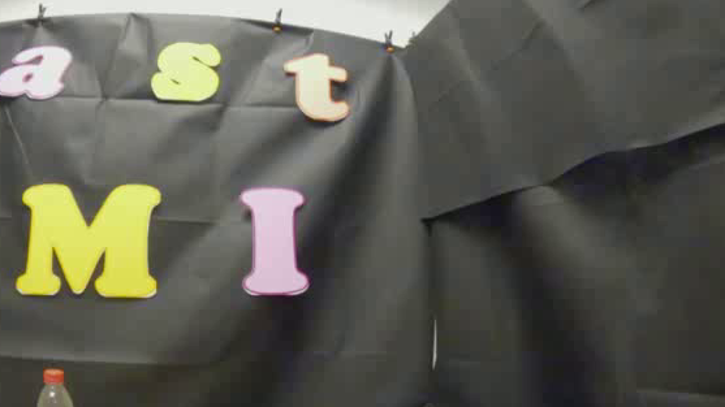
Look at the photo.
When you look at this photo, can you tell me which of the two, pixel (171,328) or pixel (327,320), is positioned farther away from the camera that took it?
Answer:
pixel (327,320)
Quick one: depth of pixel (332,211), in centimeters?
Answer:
113.0
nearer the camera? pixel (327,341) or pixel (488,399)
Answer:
pixel (488,399)
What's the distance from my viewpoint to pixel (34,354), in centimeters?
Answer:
68.9
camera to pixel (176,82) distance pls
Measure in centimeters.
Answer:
110.1
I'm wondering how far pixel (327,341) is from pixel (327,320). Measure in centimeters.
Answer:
6.2
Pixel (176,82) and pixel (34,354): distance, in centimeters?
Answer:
93.4
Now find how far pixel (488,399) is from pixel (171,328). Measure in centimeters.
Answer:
76.6
